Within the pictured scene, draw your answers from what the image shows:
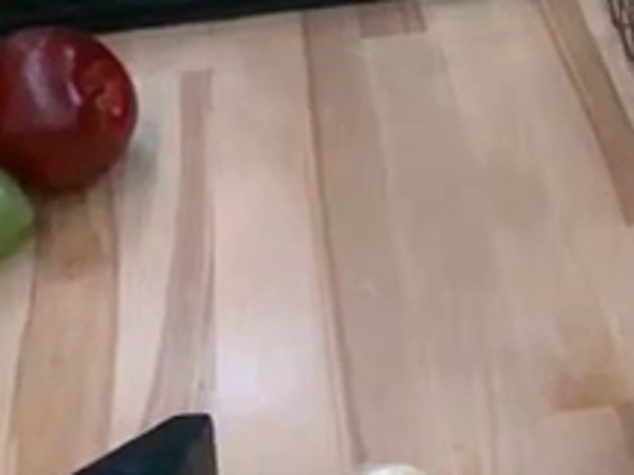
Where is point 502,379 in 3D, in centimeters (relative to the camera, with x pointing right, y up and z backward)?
(7.9, -5.9, -39.5)

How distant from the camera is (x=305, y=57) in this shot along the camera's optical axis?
55.3cm

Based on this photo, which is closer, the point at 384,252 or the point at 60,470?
the point at 60,470

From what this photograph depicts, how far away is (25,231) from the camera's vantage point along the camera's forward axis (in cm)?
46.3

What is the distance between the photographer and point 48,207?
494mm

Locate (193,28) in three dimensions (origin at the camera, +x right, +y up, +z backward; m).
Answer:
(-0.070, 0.121, -0.581)

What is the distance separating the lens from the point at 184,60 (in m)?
0.562

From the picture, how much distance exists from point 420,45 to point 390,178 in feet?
0.350

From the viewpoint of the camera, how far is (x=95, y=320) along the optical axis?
0.442 metres

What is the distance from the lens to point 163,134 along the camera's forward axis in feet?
1.708

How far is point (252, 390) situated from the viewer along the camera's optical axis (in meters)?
0.406

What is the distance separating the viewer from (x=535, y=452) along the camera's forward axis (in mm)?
370

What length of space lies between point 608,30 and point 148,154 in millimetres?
266

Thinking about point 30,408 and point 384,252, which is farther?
point 384,252

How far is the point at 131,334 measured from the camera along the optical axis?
0.433 metres

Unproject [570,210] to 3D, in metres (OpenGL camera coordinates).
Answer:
(0.123, 0.013, -0.454)

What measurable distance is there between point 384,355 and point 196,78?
219 millimetres

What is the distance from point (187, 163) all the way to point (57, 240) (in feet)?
0.246

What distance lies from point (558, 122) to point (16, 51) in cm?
26.5

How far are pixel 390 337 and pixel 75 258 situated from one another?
15.8 centimetres
